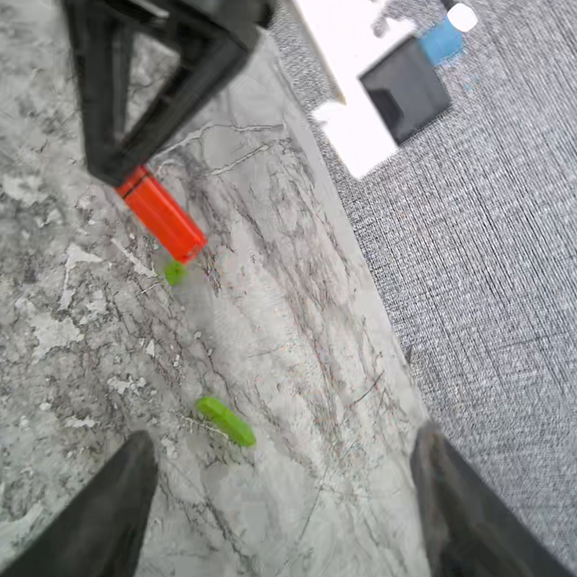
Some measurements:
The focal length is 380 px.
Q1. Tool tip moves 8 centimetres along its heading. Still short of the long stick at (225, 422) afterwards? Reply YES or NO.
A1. YES.

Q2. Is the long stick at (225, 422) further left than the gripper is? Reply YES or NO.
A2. YES.

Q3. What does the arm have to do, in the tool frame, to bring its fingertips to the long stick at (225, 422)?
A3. Left by 5.7 centimetres / down by 19.1 centimetres / forward by 16.4 centimetres.

